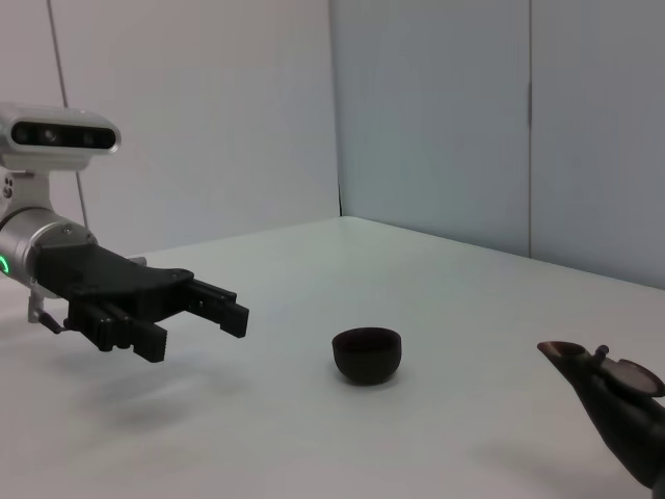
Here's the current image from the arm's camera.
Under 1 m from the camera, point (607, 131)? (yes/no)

Yes

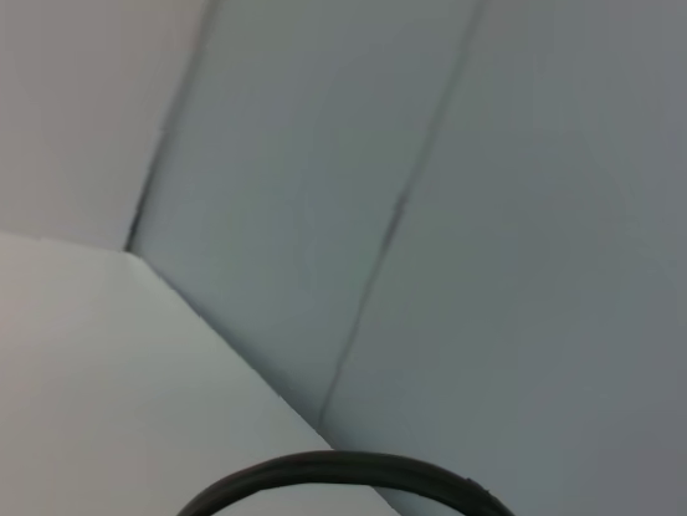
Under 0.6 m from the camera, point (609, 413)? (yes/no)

Yes

